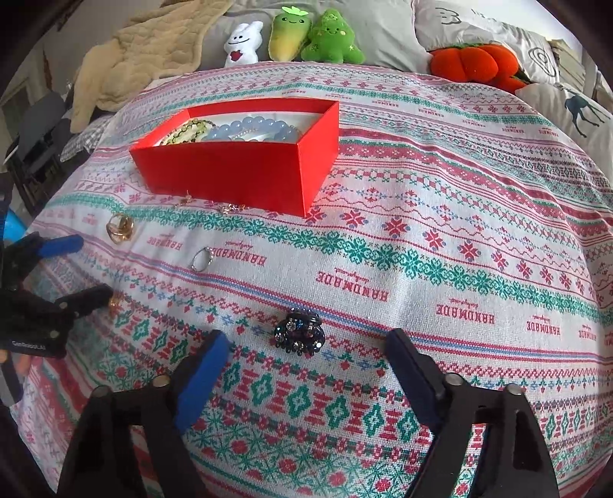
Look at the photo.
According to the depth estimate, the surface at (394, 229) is 5.6 inches from the camera.
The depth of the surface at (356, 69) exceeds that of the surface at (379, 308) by 7.5 inches.
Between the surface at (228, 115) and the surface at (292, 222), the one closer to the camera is the surface at (292, 222).
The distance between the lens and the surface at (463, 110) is 9.8 inches.
